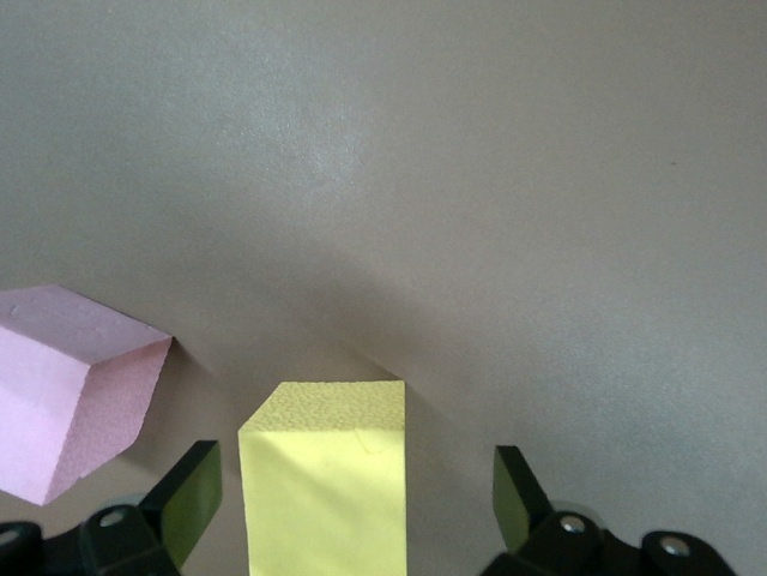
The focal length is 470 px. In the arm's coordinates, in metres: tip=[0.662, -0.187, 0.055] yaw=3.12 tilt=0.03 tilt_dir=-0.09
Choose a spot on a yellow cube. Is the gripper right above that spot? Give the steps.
Yellow cube: pixel (324, 443)
Where the gripper would land: (358, 466)
Offset right in the image ≈ -0.012 m
Offset up in the image ≈ 0.009 m
Image right, in the arm's axes = (cos(yaw), sin(yaw)) = (cos(3.12), sin(3.12)) = (-1.000, 0.022)
Image up, in the arm's axes = (-sin(yaw), cos(yaw)) = (-0.022, -1.000)
Move = offset right × image right + offset up × image up = -0.012 × (-1.000, 0.022) + 0.009 × (-0.022, -1.000) = (0.012, -0.009) m
Goal = tip + move = (0.662, -0.187) + (0.012, -0.009) = (0.674, -0.196) m
Distance to move = √(0.012² + (-0.009)²) = 0.015 m
Lined up (within 0.02 m)? 0.015 < 0.02, so yes
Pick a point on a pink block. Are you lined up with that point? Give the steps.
Pink block: pixel (80, 365)
Where the gripper would land: (358, 466)
Offset right in the image ≈ -0.101 m
Offset up in the image ≈ 0.038 m
Image right, in the arm's axes = (cos(yaw), sin(yaw)) = (cos(3.12), sin(3.12)) = (-1.000, 0.022)
Image up, in the arm's axes = (-sin(yaw), cos(yaw)) = (-0.022, -1.000)
Move = offset right × image right + offset up × image up = -0.101 × (-1.000, 0.022) + 0.038 × (-0.022, -1.000) = (0.100, -0.040) m
Goal = tip + move = (0.662, -0.187) + (0.100, -0.040) = (0.762, -0.227) m
Distance to move = √(0.100² + (-0.040)²) = 0.108 m
Lined up (within 0.02 m)? 0.108 ≥ 0.02, so no
